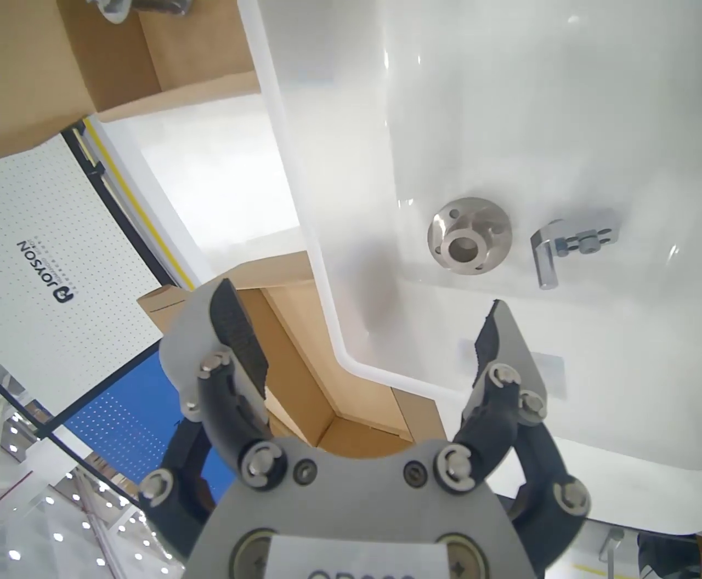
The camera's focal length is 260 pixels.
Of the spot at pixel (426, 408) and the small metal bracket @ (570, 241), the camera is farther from the spot at pixel (426, 408).
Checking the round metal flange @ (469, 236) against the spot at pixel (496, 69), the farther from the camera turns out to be the round metal flange @ (469, 236).
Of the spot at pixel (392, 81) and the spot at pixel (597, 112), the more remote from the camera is the spot at pixel (392, 81).
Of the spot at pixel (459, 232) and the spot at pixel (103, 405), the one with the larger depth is the spot at pixel (103, 405).
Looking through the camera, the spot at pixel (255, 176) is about 237 mm away.
